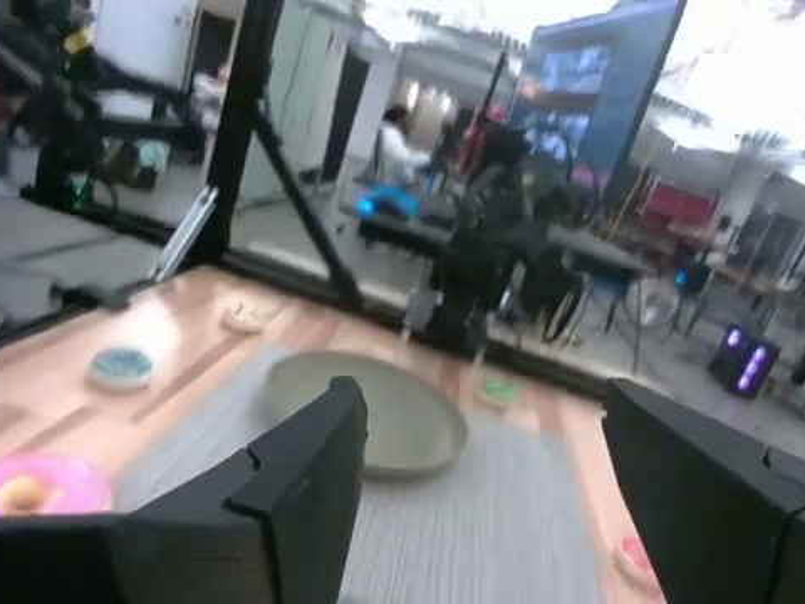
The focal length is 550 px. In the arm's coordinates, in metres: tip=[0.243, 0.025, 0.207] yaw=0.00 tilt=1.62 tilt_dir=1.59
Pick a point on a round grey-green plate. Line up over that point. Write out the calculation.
Round grey-green plate: at (416, 442)
Where the gripper would land: below the image
Offset right in the image ≈ 0.058 m
Offset up in the image ≈ 0.346 m
Image right, in the arm's axes = (cos(yaw), sin(yaw)) = (cos(0.00), sin(0.00)) = (1.000, 0.000)
Image up, in the arm's axes = (-sin(yaw), cos(yaw)) = (0.000, 1.000)
Move = offset right * image right + offset up * image up = 0.058 * (1.000, 0.000) + 0.346 * (0.000, 1.000) = (0.058, 0.346) m
Target = tip + move = (0.243, 0.025) + (0.058, 0.346) = (0.301, 0.371) m
Distance to move = sqrt(0.058^2 + 0.346^2) = 0.351 m
Already lined up (within 0.02 m)? 0.351 >= 0.02, so no
